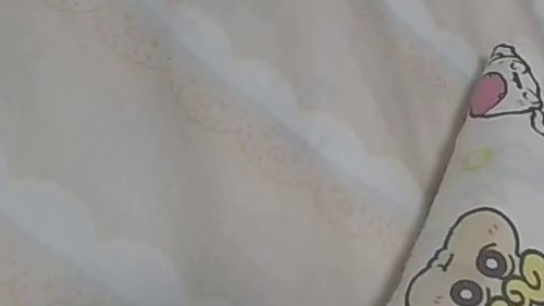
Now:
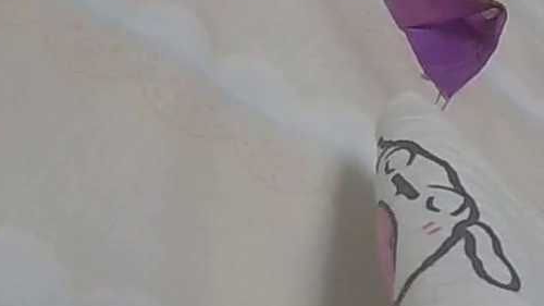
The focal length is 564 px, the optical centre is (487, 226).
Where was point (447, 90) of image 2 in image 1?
out of view
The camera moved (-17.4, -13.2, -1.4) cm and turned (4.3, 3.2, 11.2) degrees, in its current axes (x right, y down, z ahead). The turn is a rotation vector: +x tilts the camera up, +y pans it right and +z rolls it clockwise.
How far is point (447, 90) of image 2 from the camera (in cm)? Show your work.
In image 1: out of view, so can't triangulate
Depth by eye ≈ 20.3 cm
